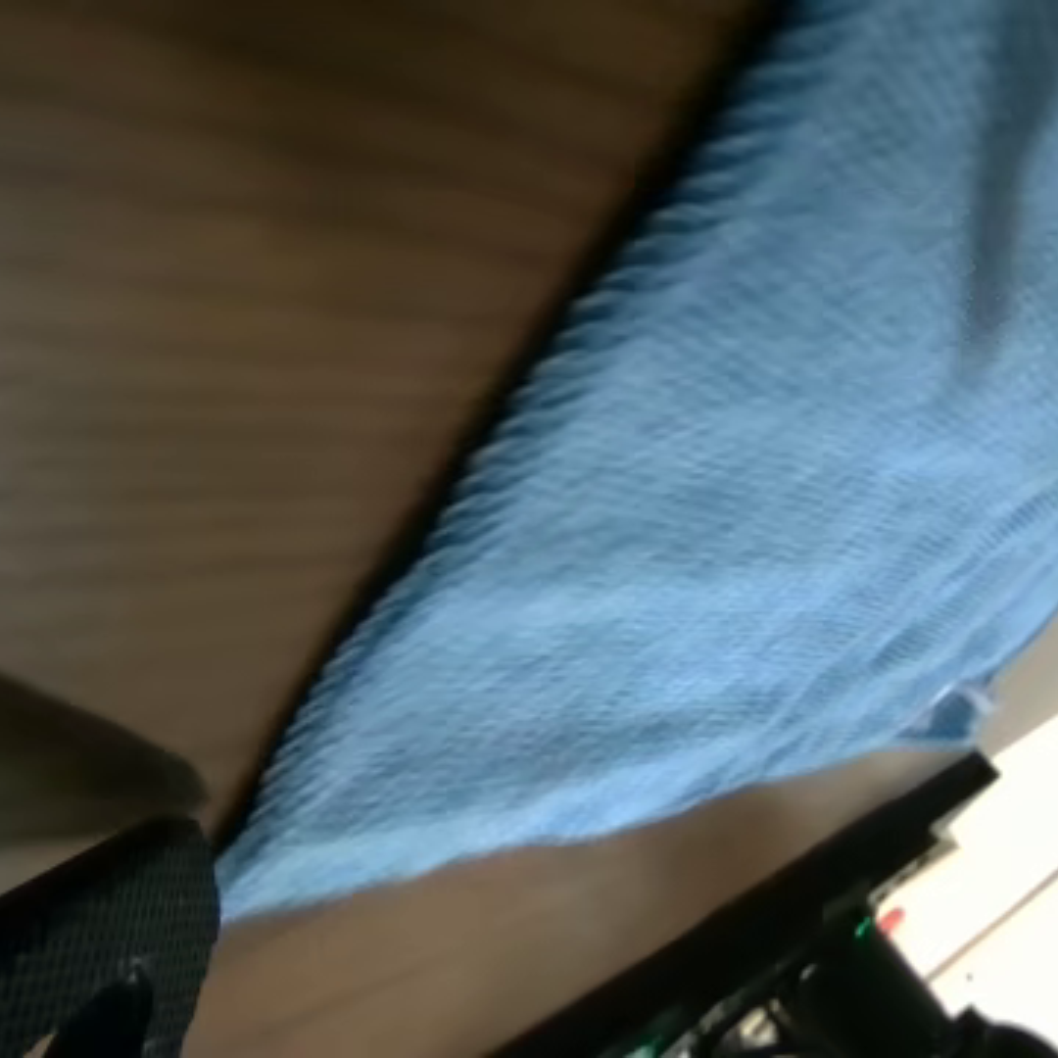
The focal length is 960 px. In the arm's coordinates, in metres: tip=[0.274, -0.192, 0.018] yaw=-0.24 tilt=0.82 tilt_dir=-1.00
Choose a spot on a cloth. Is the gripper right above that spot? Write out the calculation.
Cloth: pixel (874, 442)
Where the gripper would land: (468, 646)
Error right in the image ~ 0.065 m
Error up in the image ~ -0.011 m (measured parallel to the ground, though from here the point appears above the landing spot)
Image right, in the arm's axes = (cos(yaw), sin(yaw)) = (cos(-0.24), sin(-0.24)) = (0.971, -0.238)
Image up, in the arm's axes = (-sin(yaw), cos(yaw)) = (0.238, 0.971)
Move = error right * image right + error up * image up = 0.065 * (0.971, -0.238) + (-0.011) * (0.238, 0.971) = (0.060, -0.026) m
New position = tip + move = (0.274, -0.192) + (0.060, -0.026) = (0.334, -0.218) m
Length of the move = sqrt(0.060**2 + (-0.026)**2) = 0.065 m
Lined up (within 0.02 m)? 0.065 >= 0.02, so no
